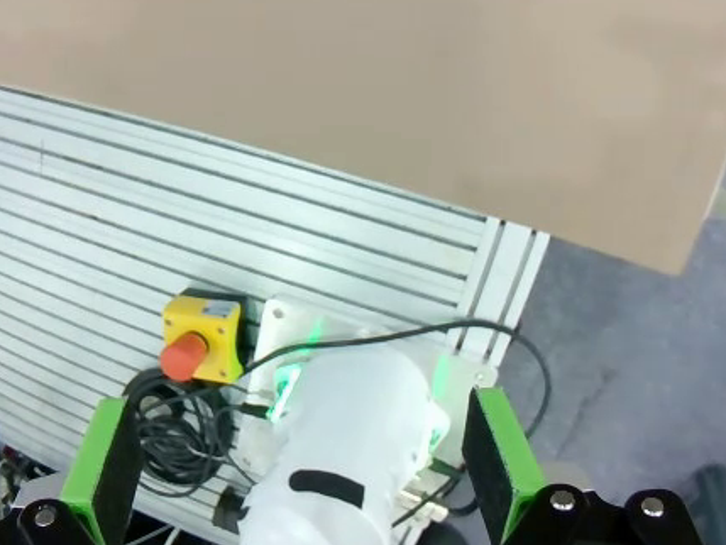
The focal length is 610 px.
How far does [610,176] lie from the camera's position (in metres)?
0.382

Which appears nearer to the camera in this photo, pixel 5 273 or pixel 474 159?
pixel 474 159

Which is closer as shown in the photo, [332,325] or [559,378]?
[332,325]

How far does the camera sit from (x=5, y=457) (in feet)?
2.713

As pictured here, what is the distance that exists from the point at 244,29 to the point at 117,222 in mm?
322

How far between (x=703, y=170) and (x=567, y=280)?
996 mm

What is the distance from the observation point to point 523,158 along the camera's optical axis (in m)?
0.388

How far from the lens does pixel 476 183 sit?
402mm

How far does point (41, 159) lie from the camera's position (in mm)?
613

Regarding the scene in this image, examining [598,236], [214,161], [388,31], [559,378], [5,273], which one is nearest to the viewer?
[388,31]

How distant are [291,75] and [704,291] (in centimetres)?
124.4

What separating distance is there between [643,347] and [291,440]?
1.125 meters

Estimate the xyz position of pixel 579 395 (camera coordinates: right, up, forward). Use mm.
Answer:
(538, -304, 1445)

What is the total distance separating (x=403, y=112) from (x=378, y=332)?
0.908 feet

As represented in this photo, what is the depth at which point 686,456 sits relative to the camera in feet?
4.818

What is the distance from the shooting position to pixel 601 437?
148.5 centimetres

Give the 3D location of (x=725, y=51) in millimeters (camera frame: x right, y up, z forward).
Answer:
(238, 136, 332)

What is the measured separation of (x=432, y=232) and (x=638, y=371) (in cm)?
106.7

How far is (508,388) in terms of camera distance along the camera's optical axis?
146.3 cm

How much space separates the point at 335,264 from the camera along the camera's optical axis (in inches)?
23.40

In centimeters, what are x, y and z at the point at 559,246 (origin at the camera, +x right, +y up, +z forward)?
(42.9, 5.3, 130.0)

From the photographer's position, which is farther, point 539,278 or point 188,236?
point 539,278

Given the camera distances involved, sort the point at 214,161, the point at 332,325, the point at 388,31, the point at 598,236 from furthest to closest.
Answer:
the point at 332,325 > the point at 214,161 > the point at 598,236 > the point at 388,31
